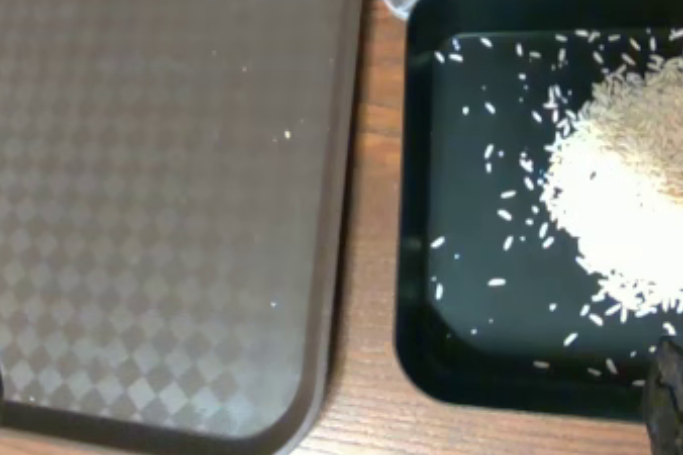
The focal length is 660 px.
The forward offset of the dark brown plastic serving tray at (98, 213) from the gripper's fingertips along the gripper's pointing direction is 241 mm.
With the gripper as reference, the dark brown plastic serving tray at (98, 213) sits to the left.
